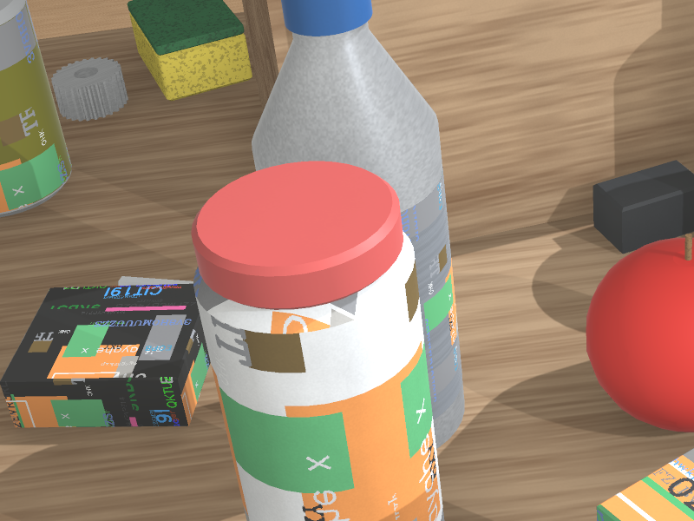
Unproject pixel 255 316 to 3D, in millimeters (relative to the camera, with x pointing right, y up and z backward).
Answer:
(-26, -16, -374)

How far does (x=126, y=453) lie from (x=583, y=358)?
7.64 inches

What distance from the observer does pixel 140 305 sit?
574 millimetres

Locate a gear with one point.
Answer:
[89, 89]

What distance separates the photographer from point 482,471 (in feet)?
1.64

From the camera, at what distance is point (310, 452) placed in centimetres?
39.5

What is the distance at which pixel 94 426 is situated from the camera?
1.800ft

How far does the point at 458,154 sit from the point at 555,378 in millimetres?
125

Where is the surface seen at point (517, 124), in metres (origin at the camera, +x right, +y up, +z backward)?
(0.079, 0.063, -0.606)

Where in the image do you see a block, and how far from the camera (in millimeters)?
(645, 206), 596 millimeters

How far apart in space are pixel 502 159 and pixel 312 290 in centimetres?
26.8

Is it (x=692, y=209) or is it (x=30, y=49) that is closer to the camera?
(x=692, y=209)

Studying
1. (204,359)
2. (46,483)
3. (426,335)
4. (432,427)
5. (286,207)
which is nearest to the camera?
(286,207)

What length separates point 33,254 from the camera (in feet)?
2.21

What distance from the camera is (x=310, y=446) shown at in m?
0.39

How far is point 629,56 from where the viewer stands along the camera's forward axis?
1.962 ft

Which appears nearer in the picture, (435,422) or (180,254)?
(435,422)

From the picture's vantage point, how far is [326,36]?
431mm
